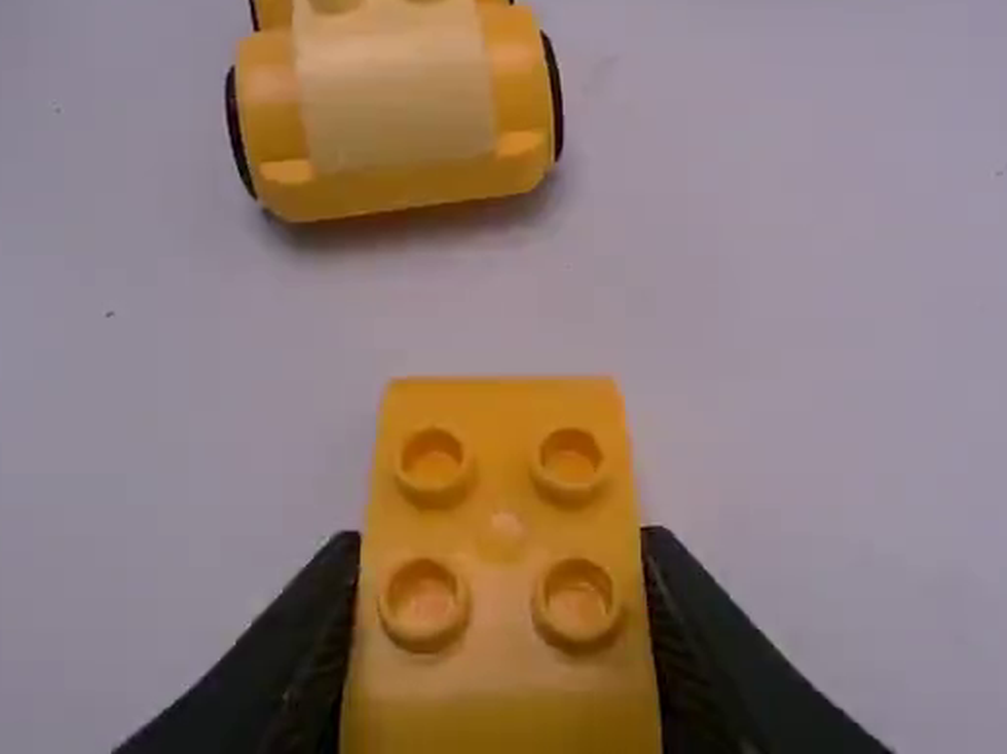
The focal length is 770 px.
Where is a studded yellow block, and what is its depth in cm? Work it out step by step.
Position in the image: (503, 616)
Opposite edges: (361, 565), (639, 565)
Apparent size = 639 - 361 = 278 px
True size ~ 3.1 cm
Distance from the camera = focal length * true size / apparent size = 770 * 3.1 / 278 = 8.6 cm
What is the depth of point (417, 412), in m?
0.10
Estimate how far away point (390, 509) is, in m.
0.09
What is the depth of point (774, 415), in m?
0.12
